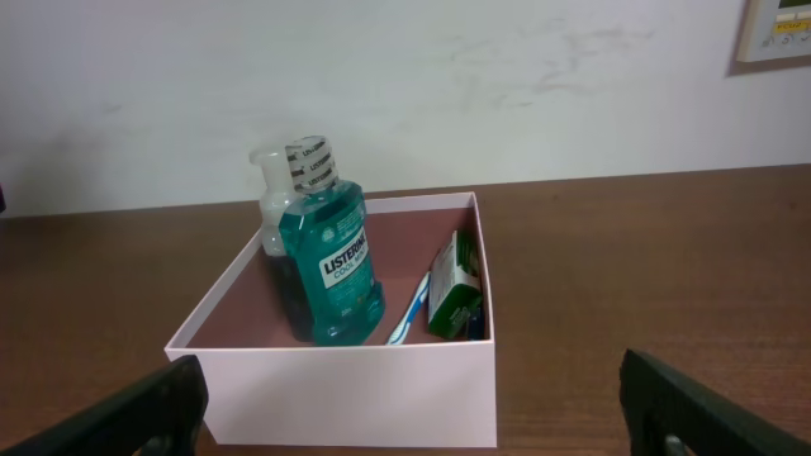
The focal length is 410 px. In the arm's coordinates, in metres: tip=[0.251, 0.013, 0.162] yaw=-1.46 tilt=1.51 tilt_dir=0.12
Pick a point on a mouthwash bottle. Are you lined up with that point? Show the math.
Mouthwash bottle: at (322, 229)
Going straight down, the gripper lands: below the picture
Error right in the picture ≈ -0.064 m
Error up in the picture ≈ 0.187 m
Picture right, in the arm's axes = (cos(yaw), sin(yaw)) = (cos(-1.46), sin(-1.46)) = (0.111, -0.994)
Picture up, in the arm's axes = (-sin(yaw), cos(yaw)) = (0.994, 0.111)
Move = error right · picture right + error up · picture up = -0.064 · (0.111, -0.994) + 0.187 · (0.994, 0.111) = (0.179, 0.084) m
Goal = tip + move = (0.251, 0.013) + (0.179, 0.084) = (0.430, 0.097) m
Length of the move = √(0.179² + 0.084²) = 0.198 m
Lined up (within 0.02 m)? 0.198 ≥ 0.02, so no
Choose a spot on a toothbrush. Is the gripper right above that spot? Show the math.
Toothbrush: at (401, 333)
Going straight down, the gripper lands: below the picture
Error right in the picture ≈ -0.022 m
Error up in the picture ≈ 0.200 m
Picture right, in the arm's axes = (cos(yaw), sin(yaw)) = (cos(-1.46), sin(-1.46)) = (0.111, -0.994)
Picture up, in the arm's axes = (-sin(yaw), cos(yaw)) = (0.994, 0.111)
Move = error right · picture right + error up · picture up = -0.022 · (0.111, -0.994) + 0.200 · (0.994, 0.111) = (0.196, 0.044) m
Goal = tip + move = (0.251, 0.013) + (0.196, 0.044) = (0.447, 0.057) m
Length of the move = √(0.196² + 0.044²) = 0.201 m
Lined up (within 0.02 m)? 0.201 ≥ 0.02, so no
